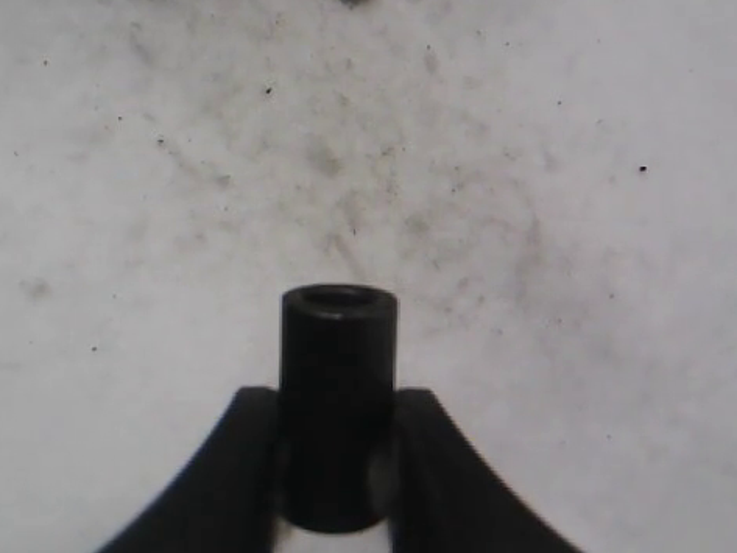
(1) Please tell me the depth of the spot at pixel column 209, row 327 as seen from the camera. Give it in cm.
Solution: 31.7 cm
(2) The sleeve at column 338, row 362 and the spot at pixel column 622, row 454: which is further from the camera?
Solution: The spot at pixel column 622, row 454
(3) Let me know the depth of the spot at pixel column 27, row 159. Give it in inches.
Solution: 12.6 in
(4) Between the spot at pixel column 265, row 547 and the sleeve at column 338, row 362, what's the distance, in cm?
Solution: 2.6 cm
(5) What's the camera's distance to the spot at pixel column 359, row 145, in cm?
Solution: 34.9 cm
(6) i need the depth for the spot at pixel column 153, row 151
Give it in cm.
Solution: 33.1 cm
